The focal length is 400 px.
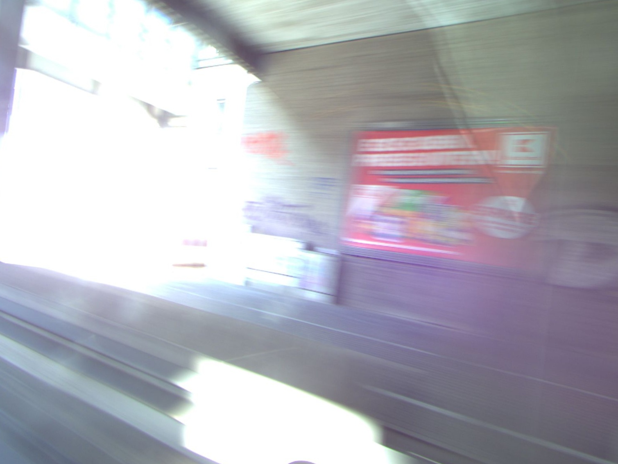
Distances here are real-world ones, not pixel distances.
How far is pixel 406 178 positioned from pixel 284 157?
331cm

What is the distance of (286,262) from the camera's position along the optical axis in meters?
9.42

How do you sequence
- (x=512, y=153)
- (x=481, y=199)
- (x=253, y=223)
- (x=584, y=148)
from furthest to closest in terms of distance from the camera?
(x=253, y=223) > (x=481, y=199) > (x=512, y=153) > (x=584, y=148)

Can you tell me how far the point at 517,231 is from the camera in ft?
6.38

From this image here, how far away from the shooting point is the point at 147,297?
23.1 feet

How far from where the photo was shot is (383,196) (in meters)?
8.78

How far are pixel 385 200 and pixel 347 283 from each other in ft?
6.44

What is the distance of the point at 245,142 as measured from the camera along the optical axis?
11.0 metres

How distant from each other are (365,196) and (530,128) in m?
7.07

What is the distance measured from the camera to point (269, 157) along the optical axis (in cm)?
1054

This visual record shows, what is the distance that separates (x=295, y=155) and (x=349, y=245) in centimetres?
269

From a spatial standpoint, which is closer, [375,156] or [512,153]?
[512,153]

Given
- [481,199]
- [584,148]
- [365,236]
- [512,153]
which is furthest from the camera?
[365,236]

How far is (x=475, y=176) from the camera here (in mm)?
7886

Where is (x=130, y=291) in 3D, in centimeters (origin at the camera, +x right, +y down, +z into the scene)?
(-329, 106, 741)

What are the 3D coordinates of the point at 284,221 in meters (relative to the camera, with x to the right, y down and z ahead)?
(-0.63, -0.24, 10.16)

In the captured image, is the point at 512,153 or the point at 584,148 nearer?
the point at 584,148

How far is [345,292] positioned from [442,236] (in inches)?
94.5

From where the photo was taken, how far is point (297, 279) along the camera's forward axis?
30.7 feet

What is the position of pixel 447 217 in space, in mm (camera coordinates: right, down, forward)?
(2764, -273, 8099)

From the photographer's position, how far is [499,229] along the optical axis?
1.97m

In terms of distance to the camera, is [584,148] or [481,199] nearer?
[584,148]

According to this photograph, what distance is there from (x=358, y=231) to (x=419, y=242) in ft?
4.49
